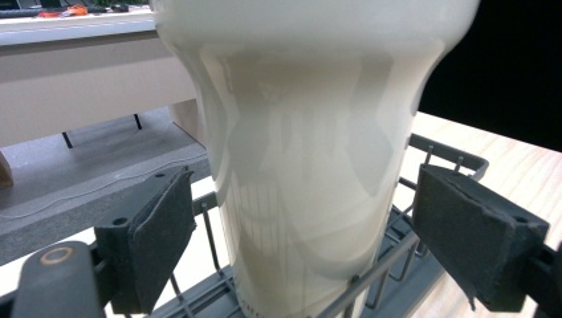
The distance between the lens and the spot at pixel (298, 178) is 87 millimetres.
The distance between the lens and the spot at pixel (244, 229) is 109 millimetres.
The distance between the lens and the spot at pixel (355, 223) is 102 millimetres.
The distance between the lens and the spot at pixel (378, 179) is 96 millimetres.
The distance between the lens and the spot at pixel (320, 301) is 119 millimetres.
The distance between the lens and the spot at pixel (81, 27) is 1113 millimetres.
